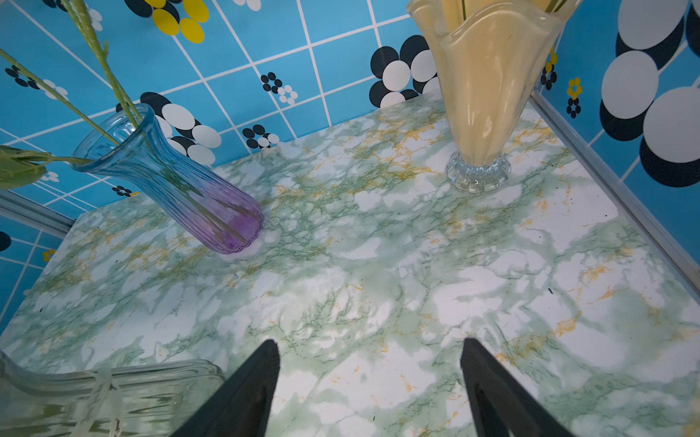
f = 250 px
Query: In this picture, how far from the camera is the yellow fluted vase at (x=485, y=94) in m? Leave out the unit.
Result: 0.243
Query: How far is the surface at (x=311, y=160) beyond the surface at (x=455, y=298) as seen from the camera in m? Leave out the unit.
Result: 0.206
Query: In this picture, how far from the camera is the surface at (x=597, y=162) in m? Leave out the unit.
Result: 0.394
